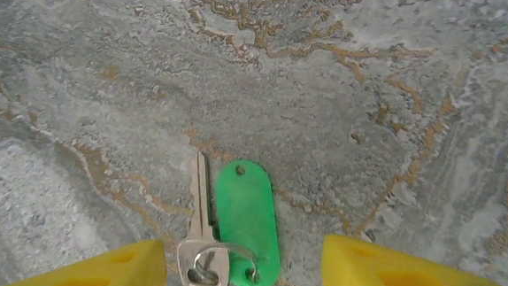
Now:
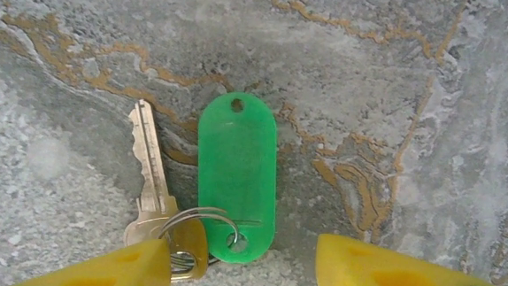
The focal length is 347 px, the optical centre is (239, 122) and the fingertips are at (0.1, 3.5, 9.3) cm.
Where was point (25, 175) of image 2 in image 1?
[71, 242]
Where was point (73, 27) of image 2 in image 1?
[109, 158]
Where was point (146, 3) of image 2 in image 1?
[151, 152]
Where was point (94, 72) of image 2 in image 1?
[116, 189]
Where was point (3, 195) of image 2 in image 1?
[58, 251]
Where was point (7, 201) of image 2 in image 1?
[59, 255]
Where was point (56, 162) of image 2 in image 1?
[87, 239]
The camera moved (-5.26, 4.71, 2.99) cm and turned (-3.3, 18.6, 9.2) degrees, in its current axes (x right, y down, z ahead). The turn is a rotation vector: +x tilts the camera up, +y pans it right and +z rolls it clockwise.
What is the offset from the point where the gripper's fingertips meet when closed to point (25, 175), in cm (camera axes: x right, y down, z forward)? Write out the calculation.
Same point in image 1: (71, 242)
Lens distortion: small
With the camera's turn undone = (71, 242) rotated by (3.3, -18.6, -9.2) degrees = (-66, 287)
Disparity in y = 287 - 175 = 112 px
Pixels from centre = 287 - 122 = 165 px
Depth = (focal length * move down - pixels from centre * move ahead) / disparity = (347 * 4.71 - 165 * 2.99) / 112 = (1634.37 - 493.35) / 112 = 1141.02 / 112 = 10.2 cm
Right of the camera = (x - centre x) * depth / focal length = (25 - 239) * 10.2 / 347 = -6.3 cm
Down from the camera = (y - centre y) * depth / focal length = (175 - 122) * 10.2 / 347 = 1.6 cm
From the fingertips = (right, down, depth) - fingertips = (-6.3, 1.6, 10.2) - (0.1, 3.5, 9.3) = (-6.4, -1.9, 0.9) cm
Is that point where the fingertips would close? no
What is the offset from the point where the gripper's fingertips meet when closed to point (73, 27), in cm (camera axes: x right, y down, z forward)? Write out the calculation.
Same point in image 1: (109, 158)
Lens distortion: small
With the camera's turn undone = (109, 158) rotated by (3.3, -18.6, -9.2) degrees = (-33, 178)
Disparity in y = 178 - 27 = 151 px
Pixels from centre = 178 - 122 = 56 px
Depth = (focal length * move down - pixels from centre * move ahead) / disparity = (347 * 4.71 - 56 * 2.99) / 151 = (1634.37 - 167.44) / 151 = 1466.93 / 151 = 9.7 cm
Right of the camera = (x - centre x) * depth / focal length = (73 - 239) * 9.7 / 347 = -4.6 cm
Down from the camera = (y - centre y) * depth / focal length = (27 - 122) * 9.7 / 347 = -2.7 cm
From the fingertips = (right, down, depth) - fingertips = (-4.6, -2.7, 9.7) - (0.1, 3.5, 9.3) = (-4.7, -6.2, 0.4) cm
Is that point where the fingertips would close? no
